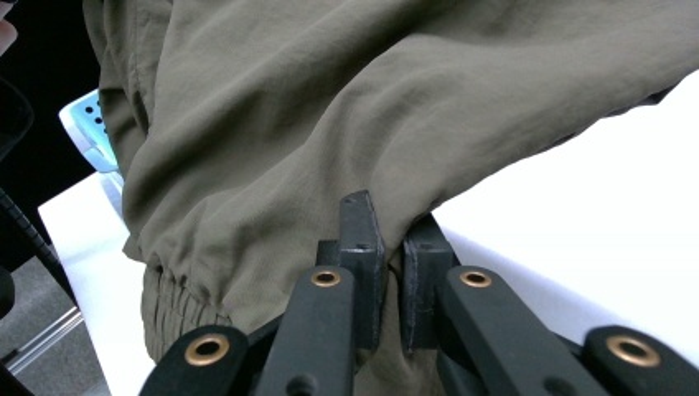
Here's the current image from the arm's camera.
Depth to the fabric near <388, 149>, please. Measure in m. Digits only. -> 0.095
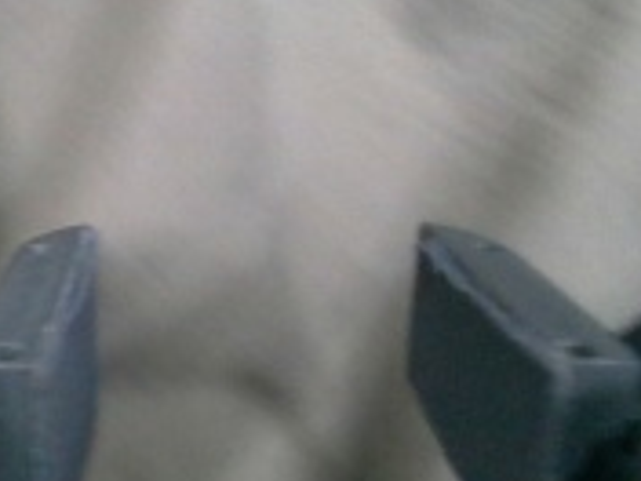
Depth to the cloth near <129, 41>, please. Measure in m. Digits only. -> 0.108
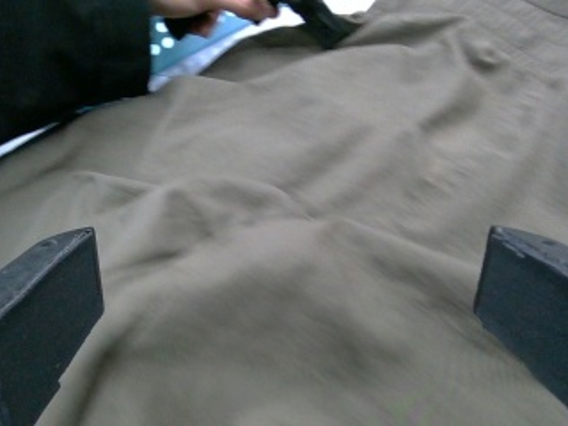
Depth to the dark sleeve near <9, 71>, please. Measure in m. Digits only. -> 0.246
